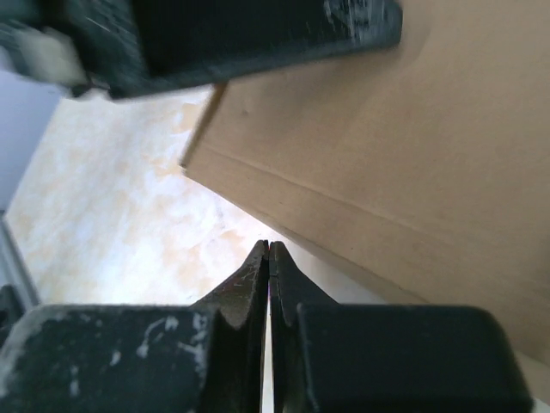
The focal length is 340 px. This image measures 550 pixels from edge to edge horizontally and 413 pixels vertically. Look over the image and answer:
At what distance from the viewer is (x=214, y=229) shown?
0.758 ft

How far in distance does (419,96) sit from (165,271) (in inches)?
8.15

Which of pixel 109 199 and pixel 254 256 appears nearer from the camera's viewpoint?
pixel 254 256

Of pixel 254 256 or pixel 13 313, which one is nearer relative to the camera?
pixel 254 256

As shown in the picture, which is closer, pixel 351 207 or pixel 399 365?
pixel 399 365

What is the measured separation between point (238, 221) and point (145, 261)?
0.317 feet

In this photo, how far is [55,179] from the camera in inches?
16.49

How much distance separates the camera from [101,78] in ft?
0.24

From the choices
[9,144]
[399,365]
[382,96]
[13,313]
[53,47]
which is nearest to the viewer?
[399,365]

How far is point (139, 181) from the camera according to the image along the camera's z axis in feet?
0.99

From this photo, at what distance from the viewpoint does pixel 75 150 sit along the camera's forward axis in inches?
16.07

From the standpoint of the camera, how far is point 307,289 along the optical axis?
0.09 meters

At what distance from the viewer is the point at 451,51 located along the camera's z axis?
10.5 cm

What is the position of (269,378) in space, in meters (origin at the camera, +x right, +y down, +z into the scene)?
(-0.002, 0.055, 0.109)

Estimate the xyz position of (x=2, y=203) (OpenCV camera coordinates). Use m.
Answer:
(-0.432, -0.009, 0.527)

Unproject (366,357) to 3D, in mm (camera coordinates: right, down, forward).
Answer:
(8, 14, 31)

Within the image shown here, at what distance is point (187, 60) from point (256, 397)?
80 mm

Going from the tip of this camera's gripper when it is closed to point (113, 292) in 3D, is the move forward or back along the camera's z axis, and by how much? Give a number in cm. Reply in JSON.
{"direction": "forward", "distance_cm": 13.1}

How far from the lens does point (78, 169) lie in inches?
15.23

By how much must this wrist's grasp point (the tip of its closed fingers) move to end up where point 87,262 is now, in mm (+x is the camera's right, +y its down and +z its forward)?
(-175, 31, 168)

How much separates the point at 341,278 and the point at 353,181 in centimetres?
6.1

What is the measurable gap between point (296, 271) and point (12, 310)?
40.5 centimetres

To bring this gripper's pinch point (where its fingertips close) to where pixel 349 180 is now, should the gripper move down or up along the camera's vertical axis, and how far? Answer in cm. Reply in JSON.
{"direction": "up", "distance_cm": 3.1}

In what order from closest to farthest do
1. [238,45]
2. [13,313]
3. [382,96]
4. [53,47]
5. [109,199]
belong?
[53,47] < [238,45] < [382,96] < [109,199] < [13,313]

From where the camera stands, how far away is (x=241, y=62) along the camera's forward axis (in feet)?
0.28

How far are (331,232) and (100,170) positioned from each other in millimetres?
305

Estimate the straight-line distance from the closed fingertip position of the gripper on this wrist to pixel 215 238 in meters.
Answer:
0.09
